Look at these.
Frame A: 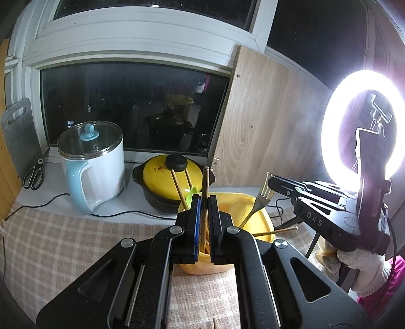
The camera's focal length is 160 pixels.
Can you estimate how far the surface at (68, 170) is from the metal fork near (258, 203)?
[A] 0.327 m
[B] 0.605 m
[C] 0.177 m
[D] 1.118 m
[A]
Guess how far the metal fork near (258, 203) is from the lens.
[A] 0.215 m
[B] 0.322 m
[A]
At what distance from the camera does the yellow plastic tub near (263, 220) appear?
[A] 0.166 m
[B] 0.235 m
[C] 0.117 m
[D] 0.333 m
[B]
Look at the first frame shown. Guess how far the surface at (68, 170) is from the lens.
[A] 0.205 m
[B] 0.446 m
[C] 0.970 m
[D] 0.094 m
[A]
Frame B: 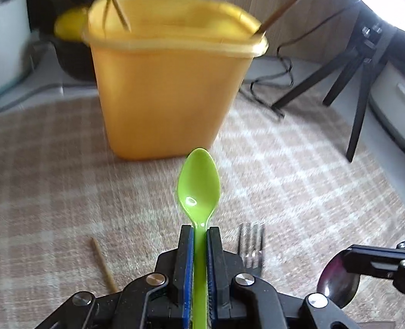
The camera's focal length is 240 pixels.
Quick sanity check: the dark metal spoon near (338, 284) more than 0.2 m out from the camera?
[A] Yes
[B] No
[B]
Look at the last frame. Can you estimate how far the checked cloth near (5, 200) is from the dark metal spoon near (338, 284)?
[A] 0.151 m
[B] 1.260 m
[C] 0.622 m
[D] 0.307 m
[D]
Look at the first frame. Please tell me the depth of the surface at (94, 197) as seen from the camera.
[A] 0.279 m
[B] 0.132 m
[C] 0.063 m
[A]
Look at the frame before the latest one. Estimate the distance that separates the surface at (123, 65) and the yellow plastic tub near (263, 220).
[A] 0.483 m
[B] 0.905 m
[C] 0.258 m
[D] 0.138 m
[A]
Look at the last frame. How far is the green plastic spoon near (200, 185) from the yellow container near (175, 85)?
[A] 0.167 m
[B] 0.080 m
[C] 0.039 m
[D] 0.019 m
[B]
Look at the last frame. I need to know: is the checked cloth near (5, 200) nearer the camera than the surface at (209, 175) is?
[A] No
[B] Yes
[A]
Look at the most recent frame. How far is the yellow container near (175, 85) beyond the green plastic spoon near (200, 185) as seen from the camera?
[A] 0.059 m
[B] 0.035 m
[B]
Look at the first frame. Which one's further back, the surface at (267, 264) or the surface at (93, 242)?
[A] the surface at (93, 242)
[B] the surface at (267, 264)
[A]
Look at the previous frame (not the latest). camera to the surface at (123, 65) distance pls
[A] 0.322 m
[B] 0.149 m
[A]
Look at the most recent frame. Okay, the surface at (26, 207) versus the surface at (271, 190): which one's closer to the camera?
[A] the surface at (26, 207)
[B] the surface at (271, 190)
[A]
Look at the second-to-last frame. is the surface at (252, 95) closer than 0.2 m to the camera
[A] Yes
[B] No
[B]
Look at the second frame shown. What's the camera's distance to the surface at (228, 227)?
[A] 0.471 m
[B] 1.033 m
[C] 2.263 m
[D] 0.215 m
[D]
